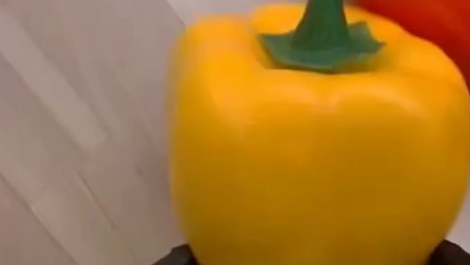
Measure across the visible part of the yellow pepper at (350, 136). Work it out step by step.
Real size ~ 6.9 cm
Endpoints: (180, 221), (463, 80)
Size in pixels = sqrt((463 - 180)**2 + (221 - 80)**2) = 316 px
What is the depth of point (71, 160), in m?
0.169
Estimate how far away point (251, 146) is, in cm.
8.8
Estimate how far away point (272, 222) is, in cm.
9.3
